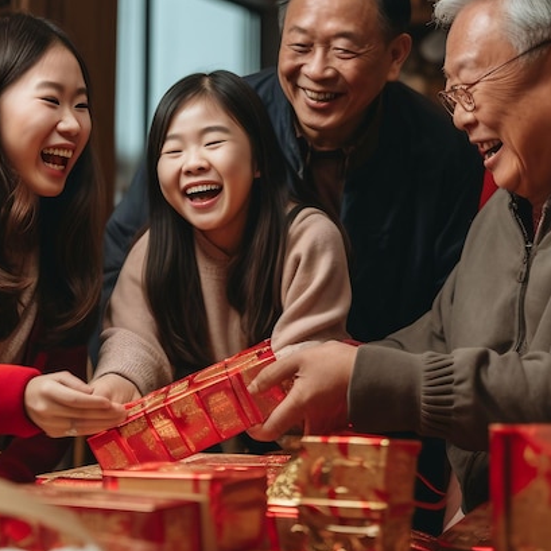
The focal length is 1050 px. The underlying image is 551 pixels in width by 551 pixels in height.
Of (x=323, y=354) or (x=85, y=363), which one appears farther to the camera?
(x=85, y=363)

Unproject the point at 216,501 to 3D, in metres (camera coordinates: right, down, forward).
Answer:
(-0.05, 0.19, 0.89)

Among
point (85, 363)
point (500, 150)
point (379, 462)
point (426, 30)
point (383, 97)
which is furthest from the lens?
point (426, 30)

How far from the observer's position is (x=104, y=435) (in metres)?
1.38

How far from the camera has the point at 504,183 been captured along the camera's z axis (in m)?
1.47

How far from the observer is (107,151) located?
13.2 feet

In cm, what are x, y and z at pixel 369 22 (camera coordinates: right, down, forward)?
(19, -50, 206)

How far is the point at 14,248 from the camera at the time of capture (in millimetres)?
1702

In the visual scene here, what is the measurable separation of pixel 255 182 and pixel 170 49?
16.1ft

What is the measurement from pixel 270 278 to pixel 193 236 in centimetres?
16

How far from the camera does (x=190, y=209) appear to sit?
66.9 inches

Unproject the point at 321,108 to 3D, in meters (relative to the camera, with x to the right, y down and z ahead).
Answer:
(0.09, -0.32, 2.04)

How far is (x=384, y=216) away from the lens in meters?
2.09

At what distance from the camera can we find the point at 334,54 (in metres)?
2.03

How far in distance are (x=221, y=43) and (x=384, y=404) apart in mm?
6053

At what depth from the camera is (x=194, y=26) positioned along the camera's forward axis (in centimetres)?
676

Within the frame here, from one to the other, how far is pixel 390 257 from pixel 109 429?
86 cm

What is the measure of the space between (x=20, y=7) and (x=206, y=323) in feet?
6.04

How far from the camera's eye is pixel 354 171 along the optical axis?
211cm

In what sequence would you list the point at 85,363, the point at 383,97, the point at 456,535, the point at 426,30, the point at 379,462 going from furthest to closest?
the point at 426,30 > the point at 383,97 > the point at 85,363 > the point at 456,535 > the point at 379,462

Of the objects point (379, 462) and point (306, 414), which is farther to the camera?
point (306, 414)

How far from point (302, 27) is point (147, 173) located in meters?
0.49

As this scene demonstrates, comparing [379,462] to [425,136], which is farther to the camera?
[425,136]
